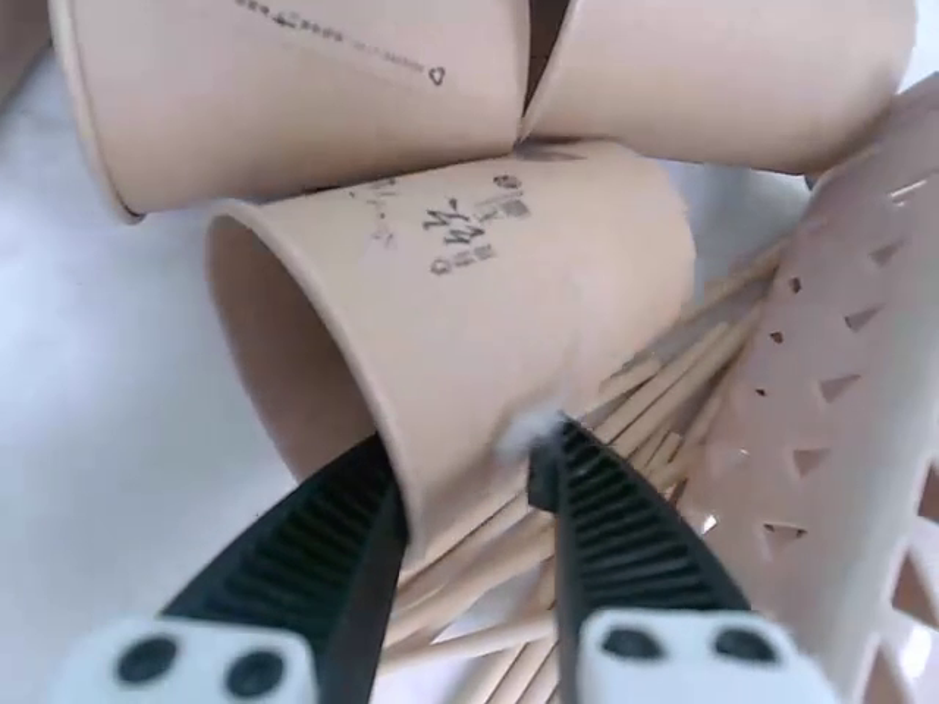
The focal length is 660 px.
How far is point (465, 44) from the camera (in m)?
0.13
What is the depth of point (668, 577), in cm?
9.0
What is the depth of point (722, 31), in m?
0.13
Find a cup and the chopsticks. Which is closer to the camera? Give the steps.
Cup: pixel (470, 280), depth ≈ 11.0 cm
Chopsticks: pixel (646, 398), depth ≈ 18.5 cm
Compare the depths: 11.0 < 18.5
Closer: cup
